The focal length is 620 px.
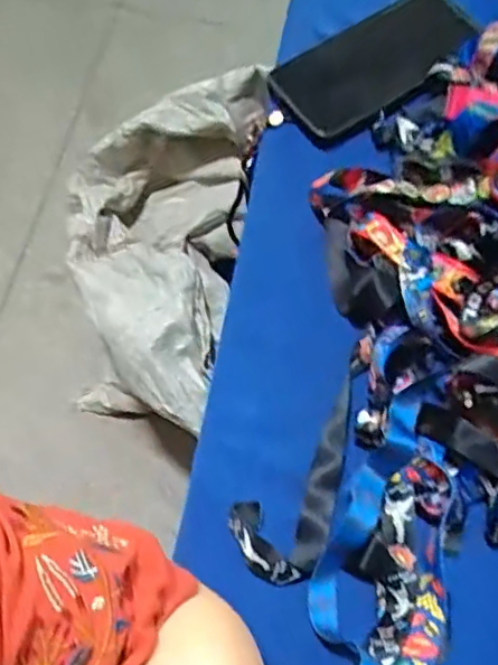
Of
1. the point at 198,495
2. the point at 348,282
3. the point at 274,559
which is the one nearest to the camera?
the point at 274,559

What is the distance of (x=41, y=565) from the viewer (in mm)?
218

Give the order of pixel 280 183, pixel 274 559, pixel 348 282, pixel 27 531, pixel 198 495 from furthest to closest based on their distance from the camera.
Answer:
pixel 280 183 > pixel 348 282 > pixel 198 495 > pixel 274 559 > pixel 27 531

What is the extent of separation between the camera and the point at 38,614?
0.204m

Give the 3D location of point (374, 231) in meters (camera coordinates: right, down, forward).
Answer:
(0.082, -0.064, 0.434)

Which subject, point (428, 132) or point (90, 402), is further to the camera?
point (90, 402)

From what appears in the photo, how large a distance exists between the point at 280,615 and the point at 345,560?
51 millimetres

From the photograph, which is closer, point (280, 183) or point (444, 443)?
point (444, 443)

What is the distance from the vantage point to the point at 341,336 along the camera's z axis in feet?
1.362

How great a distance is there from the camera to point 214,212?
3.218 feet

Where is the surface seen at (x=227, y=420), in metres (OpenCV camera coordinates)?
(-0.014, 0.058, 0.404)

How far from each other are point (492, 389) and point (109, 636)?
281mm

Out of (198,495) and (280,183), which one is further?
(280,183)

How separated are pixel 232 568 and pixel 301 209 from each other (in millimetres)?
252

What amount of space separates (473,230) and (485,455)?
15.3cm

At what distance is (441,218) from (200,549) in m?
0.260

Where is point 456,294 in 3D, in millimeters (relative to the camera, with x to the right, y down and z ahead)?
(128, -21, 406)

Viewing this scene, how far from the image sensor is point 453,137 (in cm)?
45.6

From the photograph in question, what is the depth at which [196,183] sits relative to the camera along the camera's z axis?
1074mm

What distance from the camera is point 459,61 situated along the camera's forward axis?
502 millimetres

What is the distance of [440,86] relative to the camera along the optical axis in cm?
49.9

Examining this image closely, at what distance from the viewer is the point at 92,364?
115.7cm

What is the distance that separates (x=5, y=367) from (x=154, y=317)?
0.454 meters
